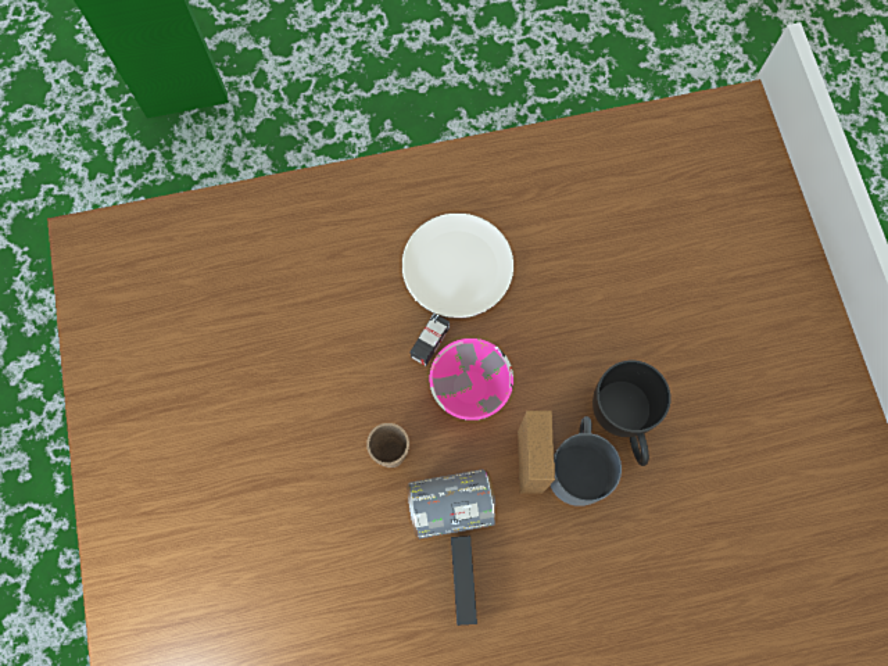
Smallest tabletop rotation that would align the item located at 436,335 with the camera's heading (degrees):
31
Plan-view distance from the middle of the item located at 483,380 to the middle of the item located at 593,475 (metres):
0.192
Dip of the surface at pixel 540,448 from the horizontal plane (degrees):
0
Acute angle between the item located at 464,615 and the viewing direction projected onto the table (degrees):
4
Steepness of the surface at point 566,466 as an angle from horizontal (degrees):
0
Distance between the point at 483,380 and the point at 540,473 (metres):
0.211
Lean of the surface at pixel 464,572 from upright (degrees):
90
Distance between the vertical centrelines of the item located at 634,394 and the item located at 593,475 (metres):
0.114
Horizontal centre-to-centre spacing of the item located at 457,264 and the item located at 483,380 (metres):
0.182
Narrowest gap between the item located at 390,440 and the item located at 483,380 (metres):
0.062
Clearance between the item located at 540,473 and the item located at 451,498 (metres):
0.040
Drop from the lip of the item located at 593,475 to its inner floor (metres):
0.076
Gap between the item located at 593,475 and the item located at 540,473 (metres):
0.007
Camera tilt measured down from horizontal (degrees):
73
